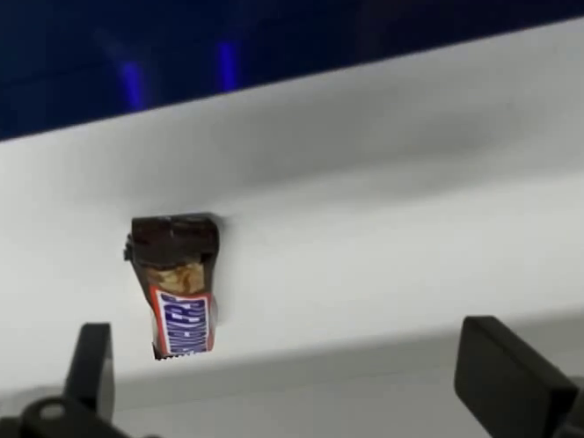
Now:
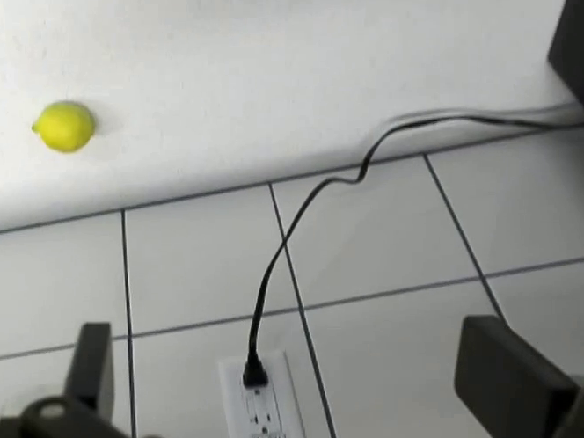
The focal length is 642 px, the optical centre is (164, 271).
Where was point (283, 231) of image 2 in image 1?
out of view
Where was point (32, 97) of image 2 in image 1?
out of view
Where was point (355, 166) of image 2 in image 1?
out of view
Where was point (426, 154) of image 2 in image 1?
out of view
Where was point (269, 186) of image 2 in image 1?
out of view
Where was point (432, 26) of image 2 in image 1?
out of view
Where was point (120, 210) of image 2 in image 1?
out of view
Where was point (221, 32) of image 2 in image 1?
out of view
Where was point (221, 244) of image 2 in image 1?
out of view
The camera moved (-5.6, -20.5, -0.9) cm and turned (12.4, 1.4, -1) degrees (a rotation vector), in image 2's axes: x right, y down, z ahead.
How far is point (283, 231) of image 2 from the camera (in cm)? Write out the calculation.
In image 1: out of view, so can't triangulate
Estimated depth ≈ 80.5 cm
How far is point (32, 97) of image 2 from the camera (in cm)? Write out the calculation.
In image 1: out of view, so can't triangulate
Estimated depth ≈ 72.9 cm
